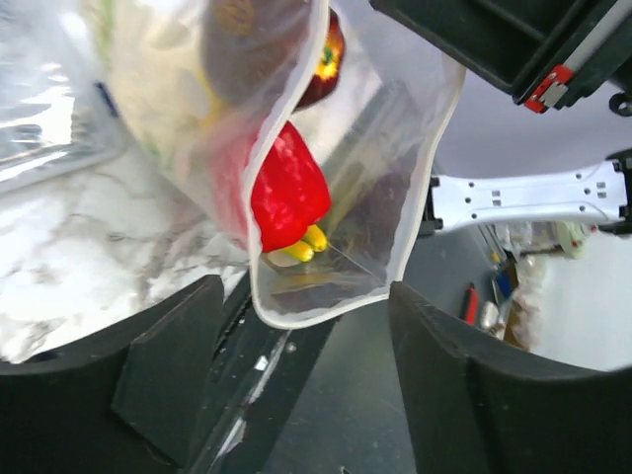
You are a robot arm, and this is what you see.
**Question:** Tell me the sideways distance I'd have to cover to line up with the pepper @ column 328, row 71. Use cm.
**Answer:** 1.1 right

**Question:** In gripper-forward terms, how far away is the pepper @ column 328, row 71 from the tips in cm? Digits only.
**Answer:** 10.6

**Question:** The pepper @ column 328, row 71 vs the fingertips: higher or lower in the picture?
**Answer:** higher

